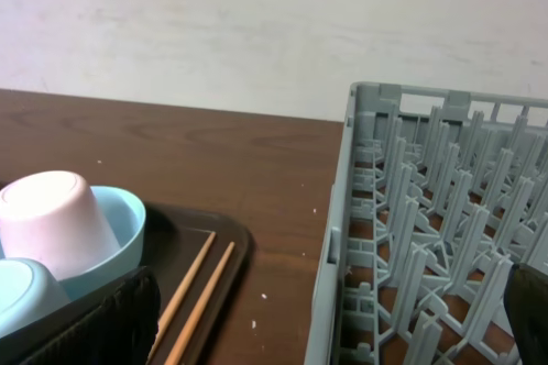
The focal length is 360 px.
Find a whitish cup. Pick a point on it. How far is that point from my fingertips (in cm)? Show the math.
Where the fingertips would meet: at (322, 296), depth ~ 9.5 cm
Whitish cup: at (54, 229), depth ~ 24.4 cm
Forward = object depth - fingertip depth = 24.4 - 9.5 = 14.9 cm
Right of the fingertips ~ -18.5 cm
Down from the fingertips ~ 0.9 cm
Distance = sqrt(forward**2 + right**2 + down**2) = sqrt(14.9**2 + (-18.5)**2 + 0.9**2) = 23.8 cm
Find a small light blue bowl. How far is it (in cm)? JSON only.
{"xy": [122, 207], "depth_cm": 31.0}
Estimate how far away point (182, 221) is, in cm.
36.1
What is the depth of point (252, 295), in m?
0.295
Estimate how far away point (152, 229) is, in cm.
35.0
